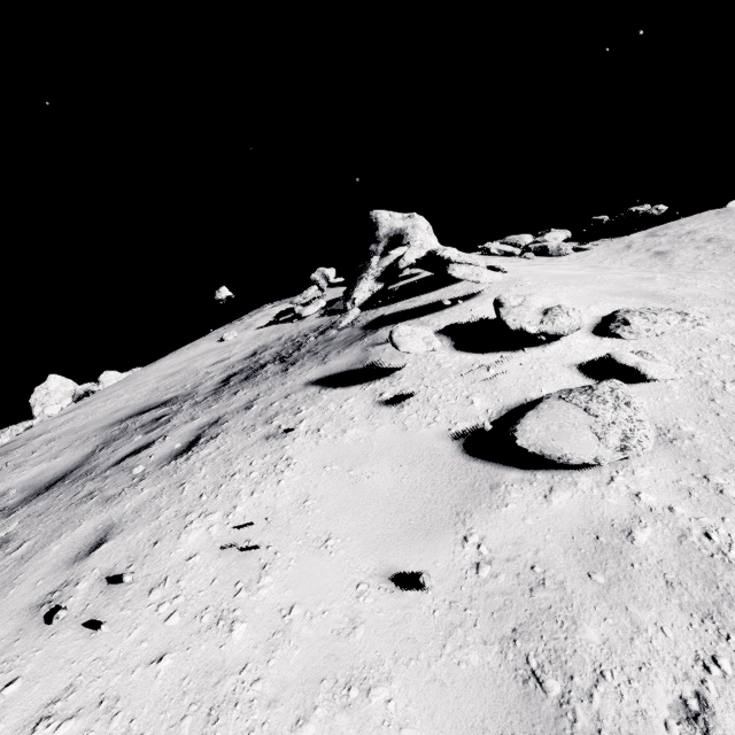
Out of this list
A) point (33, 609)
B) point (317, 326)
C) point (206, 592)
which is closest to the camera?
point (206, 592)

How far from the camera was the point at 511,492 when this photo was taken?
234 cm

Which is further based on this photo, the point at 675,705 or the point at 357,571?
the point at 357,571

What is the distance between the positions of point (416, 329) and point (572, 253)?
12504 millimetres

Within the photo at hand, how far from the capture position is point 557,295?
4258mm

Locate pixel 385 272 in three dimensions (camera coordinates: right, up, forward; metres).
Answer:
(0.45, 2.40, 9.33)

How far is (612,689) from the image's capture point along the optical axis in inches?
50.9

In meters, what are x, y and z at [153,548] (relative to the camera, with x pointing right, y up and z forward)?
(-1.45, -1.23, 2.49)

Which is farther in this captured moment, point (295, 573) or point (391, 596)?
point (295, 573)

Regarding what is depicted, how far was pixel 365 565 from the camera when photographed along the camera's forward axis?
6.71 ft

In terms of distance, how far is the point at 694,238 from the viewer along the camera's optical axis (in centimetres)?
981

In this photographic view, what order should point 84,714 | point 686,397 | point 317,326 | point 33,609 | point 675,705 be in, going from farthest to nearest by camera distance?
point 317,326, point 686,397, point 33,609, point 84,714, point 675,705

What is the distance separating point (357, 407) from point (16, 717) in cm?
272

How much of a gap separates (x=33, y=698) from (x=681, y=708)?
2.68 m

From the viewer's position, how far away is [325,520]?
242 centimetres

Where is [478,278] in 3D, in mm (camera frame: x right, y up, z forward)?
(1675, 1345, 5555)

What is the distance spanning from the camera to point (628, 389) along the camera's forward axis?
9.02 ft

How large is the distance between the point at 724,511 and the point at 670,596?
685 millimetres

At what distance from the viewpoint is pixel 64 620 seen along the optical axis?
84.0 inches

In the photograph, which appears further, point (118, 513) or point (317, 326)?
point (317, 326)

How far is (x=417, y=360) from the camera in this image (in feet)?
14.0

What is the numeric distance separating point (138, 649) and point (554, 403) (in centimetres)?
291

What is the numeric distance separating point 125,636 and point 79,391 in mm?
11899
